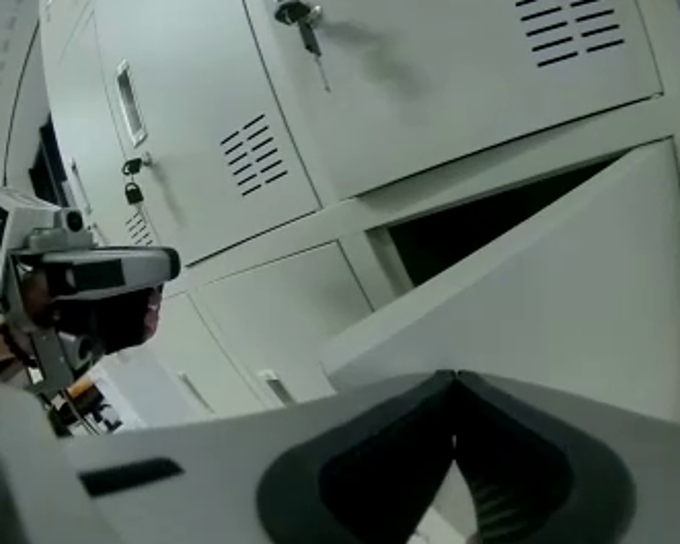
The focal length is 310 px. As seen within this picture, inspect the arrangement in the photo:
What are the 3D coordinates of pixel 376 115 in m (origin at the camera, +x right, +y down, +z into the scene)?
(0.021, -0.111, 0.206)

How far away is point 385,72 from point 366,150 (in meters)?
0.058

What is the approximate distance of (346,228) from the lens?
28.4 cm

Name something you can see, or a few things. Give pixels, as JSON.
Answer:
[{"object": "door", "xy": [551, 284]}]

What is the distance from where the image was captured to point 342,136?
0.736 ft

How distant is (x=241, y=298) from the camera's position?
0.409 meters

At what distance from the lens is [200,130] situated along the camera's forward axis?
1.045ft

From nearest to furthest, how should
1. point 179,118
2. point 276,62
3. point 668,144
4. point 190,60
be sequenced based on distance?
point 668,144 < point 276,62 < point 190,60 < point 179,118

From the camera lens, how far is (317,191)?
281 millimetres

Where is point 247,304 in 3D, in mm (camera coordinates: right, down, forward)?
(-115, 41, 408)

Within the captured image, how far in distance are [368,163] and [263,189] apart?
5.02 inches

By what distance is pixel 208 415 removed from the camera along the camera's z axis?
0.701 meters

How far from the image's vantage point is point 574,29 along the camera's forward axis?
0.120 meters

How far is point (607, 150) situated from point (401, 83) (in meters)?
0.155

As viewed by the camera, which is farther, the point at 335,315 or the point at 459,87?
the point at 335,315

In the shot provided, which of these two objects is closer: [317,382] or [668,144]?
[668,144]

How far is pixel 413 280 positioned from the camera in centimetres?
30.5

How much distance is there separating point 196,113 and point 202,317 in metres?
0.286
